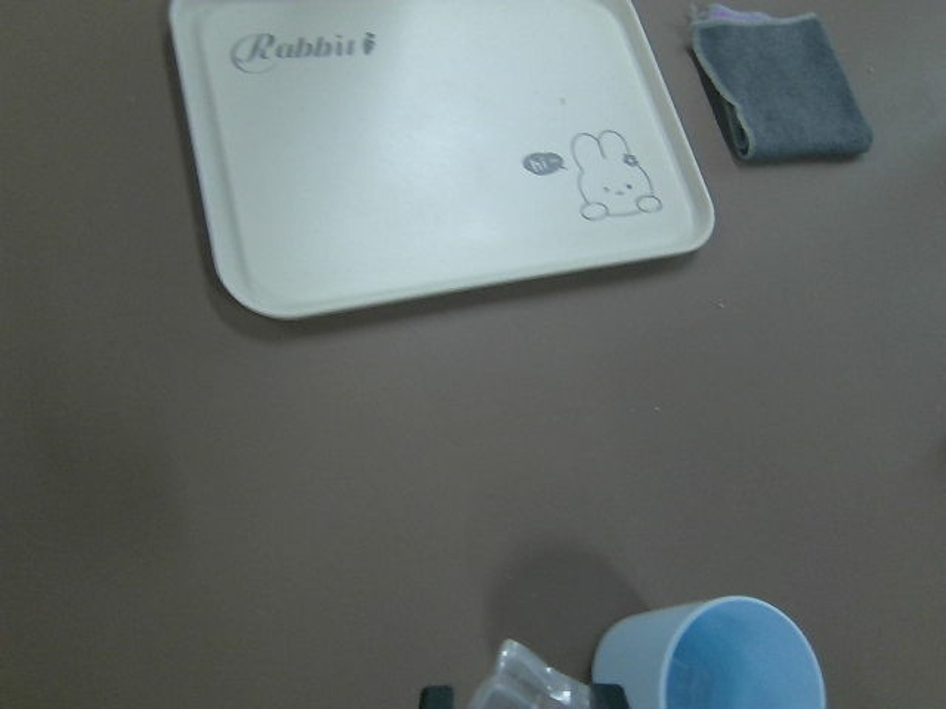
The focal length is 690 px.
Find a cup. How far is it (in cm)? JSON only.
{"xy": [720, 653], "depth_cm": 33.7}
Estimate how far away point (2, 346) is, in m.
0.313
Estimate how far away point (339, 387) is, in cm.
35.0
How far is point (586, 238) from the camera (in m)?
0.420
